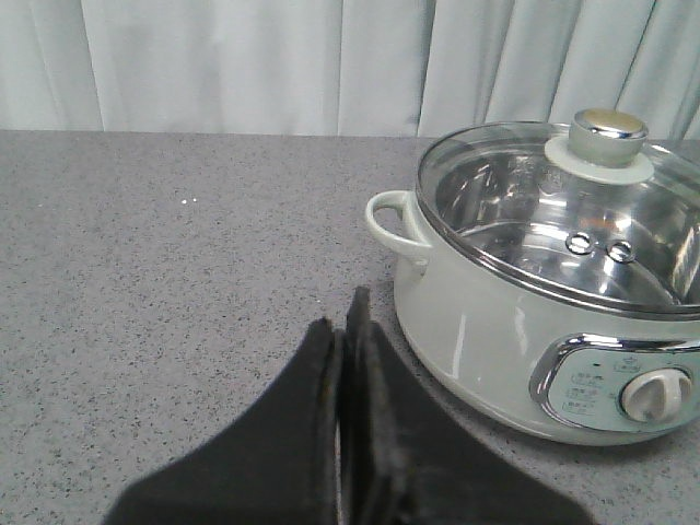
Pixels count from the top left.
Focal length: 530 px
Q: how far behind point (408, 478), depth-wise, is point (643, 424)? Round it. Reply in plain English.
A: I'd say 25 centimetres.
Q: how far behind point (450, 150), depth-wise, is point (45, 142)? Round it. Reply in plain English.
A: I'd say 28 centimetres.
Q: how far behind point (584, 326), depth-wise, is point (572, 81)? Round it. Reply in plain English.
A: I'd say 46 centimetres.
Q: Please give distance of point (376, 360) from point (408, 478). Round it. Reply in plain English.
A: Straight line: 4 centimetres.
Q: How far back from the lens is point (376, 360)? Round it. Reply in plain English.
A: 10 centimetres from the camera.
Q: Report the point-to-point distance between point (643, 424) and point (572, 81). Round it. Reply in plain English.
A: Roughly 56 centimetres.
